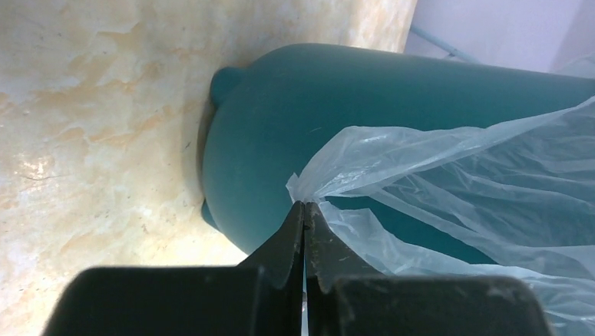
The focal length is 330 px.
In terms of distance to the camera, which is greater: the spot at pixel <536, 112> or the spot at pixel <177, 25>?
The spot at pixel <177, 25>
Say whether the spot at pixel <207, 10> sits closer to the lens than the spot at pixel <29, 212> does. (yes/no)
No
What's the depth of the spot at pixel <77, 244> in this frame? Give it in millimeters. A rough figure will do.
About 211 mm
What's the range from the camera to the spot at pixel <573, 0>? Give it in millimeters. A rough figure will do.
About 612 mm
Guess how far the spot at pixel <299, 69> is from the lens. Give it in millimeters. A rough figure will do.
About 233 mm
